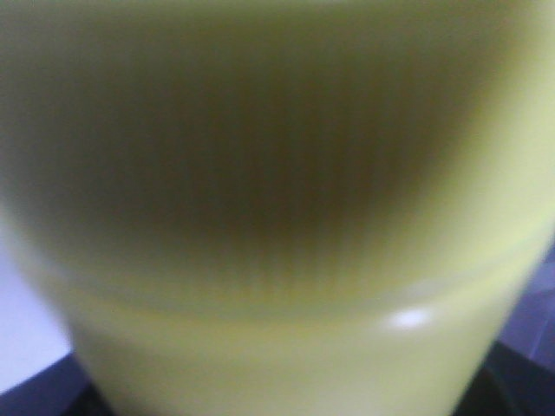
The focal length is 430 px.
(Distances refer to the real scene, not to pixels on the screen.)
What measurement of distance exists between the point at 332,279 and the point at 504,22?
11.3 centimetres

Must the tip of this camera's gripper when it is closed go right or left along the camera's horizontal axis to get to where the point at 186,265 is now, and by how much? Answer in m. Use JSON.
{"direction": "left", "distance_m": 0.034}

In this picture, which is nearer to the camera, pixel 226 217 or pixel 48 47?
pixel 48 47

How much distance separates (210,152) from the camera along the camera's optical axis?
136 millimetres

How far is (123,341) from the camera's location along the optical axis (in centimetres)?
12.7

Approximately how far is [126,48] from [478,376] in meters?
0.123

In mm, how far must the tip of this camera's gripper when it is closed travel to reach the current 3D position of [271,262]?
32

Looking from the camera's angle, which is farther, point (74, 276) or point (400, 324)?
point (74, 276)

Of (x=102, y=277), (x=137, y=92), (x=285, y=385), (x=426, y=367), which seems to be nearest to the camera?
(x=426, y=367)

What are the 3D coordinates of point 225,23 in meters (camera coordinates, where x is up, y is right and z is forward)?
(0.053, -0.015, 0.131)

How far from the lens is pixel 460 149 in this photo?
0.169 meters

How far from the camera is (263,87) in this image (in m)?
0.134

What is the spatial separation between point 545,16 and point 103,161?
17.0cm

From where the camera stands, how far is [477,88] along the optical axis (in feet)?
0.532

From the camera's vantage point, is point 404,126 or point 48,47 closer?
point 48,47

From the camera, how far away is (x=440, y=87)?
0.151 metres

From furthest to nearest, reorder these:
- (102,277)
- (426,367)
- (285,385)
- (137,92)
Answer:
1. (102,277)
2. (137,92)
3. (285,385)
4. (426,367)

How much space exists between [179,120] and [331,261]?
71 millimetres

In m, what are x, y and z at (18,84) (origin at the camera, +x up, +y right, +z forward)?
(0.031, -0.069, 0.116)

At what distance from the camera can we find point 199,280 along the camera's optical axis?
0.149 m

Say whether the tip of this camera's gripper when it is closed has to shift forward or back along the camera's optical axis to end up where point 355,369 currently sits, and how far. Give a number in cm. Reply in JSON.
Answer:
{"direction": "back", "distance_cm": 3.9}

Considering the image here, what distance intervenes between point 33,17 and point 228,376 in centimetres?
11.6

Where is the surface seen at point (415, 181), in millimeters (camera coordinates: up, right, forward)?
(6, 52, 157)

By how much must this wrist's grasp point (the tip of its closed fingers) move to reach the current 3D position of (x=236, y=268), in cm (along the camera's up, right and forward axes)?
(0.8, -1.6, 3.0)

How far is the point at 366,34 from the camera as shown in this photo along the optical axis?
0.137 meters

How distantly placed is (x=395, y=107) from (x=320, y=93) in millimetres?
28

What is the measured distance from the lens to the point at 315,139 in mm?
139
